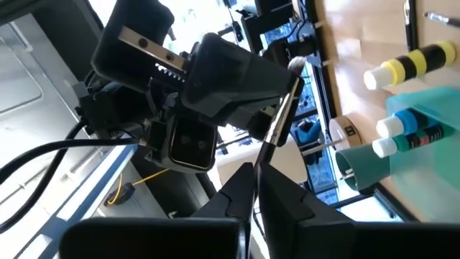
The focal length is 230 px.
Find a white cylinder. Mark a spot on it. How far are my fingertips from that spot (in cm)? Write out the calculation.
Where the fingertips would meet: pixel (253, 172), depth ≈ 11.0 cm
White cylinder: pixel (379, 75), depth ≈ 29.7 cm
Forward = object depth − fingertip depth = 29.7 − 11.0 = 18.7 cm
Right of the fingertips ≈ 17.9 cm
Down from the fingertips ≈ -9.1 cm
Total distance = √(forward² + right² + down²) = √(18.7² + 17.9² + (-9.1)²) = 27.4 cm
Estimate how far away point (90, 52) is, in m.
2.917
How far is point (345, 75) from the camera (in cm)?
58.8
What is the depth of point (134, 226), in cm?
3.5
